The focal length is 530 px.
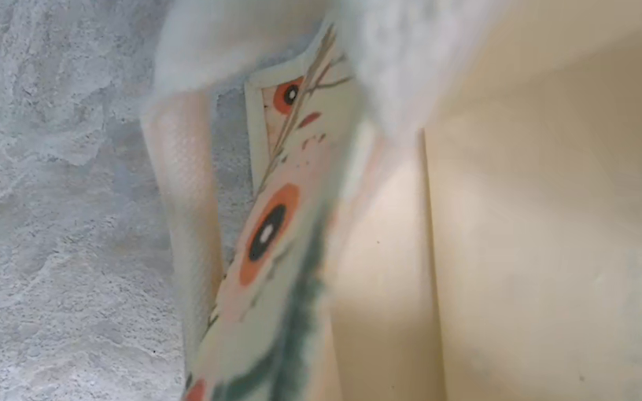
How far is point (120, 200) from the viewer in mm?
306

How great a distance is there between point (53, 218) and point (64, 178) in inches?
0.97

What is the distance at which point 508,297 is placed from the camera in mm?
291

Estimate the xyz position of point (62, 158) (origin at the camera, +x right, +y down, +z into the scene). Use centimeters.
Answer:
(-16.0, -2.5, 30.5)

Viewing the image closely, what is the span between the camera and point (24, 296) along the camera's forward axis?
0.903 ft

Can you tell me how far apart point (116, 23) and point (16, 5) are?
68 millimetres

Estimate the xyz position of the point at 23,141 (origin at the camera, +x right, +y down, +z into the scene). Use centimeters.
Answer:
(-18.5, -3.5, 30.1)

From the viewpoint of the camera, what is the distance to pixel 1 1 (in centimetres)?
32.5

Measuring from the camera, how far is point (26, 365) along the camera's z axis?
26.5cm

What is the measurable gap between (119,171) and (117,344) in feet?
0.327

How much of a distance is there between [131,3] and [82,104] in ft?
0.248

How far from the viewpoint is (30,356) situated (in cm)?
26.6

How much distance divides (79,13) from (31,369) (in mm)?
217

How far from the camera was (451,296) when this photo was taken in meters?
0.312

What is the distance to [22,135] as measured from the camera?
0.303m

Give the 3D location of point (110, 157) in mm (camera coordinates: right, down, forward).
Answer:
(-131, -25, 312)

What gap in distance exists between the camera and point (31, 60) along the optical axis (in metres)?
0.318
